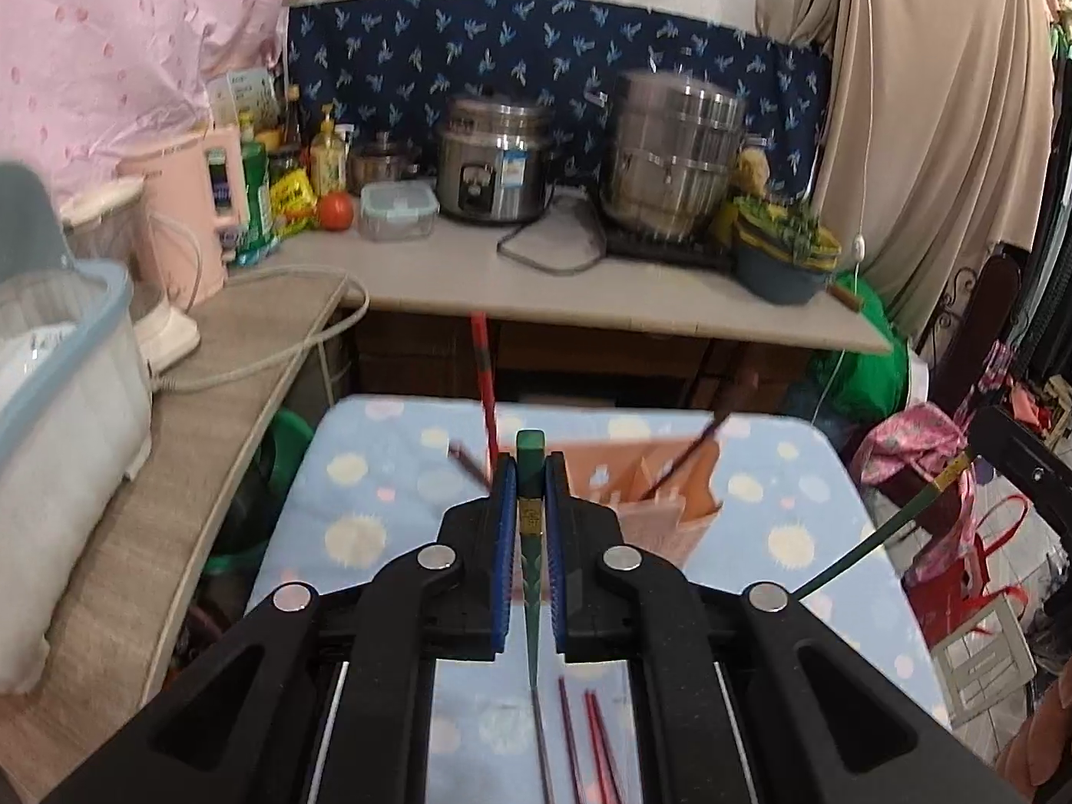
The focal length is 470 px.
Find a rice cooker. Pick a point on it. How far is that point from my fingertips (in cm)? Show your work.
Where the fingertips would meet: at (529, 465), depth ≈ 13.1 cm
Rice cooker: at (494, 160), depth ≈ 87.8 cm
Forward = object depth − fingertip depth = 87.8 − 13.1 = 74.7 cm
Right of the fingertips ≈ -6.9 cm
Down from the fingertips ≈ -39.2 cm
Distance = √(forward² + right² + down²) = √(74.7² + (-6.9)² + (-39.2)²) = 84.6 cm
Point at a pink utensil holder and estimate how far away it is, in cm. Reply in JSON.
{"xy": [671, 486], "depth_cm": 39.0}
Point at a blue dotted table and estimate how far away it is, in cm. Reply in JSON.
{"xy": [391, 482], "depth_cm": 47.1}
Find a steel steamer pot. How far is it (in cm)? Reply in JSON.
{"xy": [675, 152], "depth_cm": 79.7}
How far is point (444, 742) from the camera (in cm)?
25.9
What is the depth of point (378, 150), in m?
1.021
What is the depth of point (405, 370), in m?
0.927
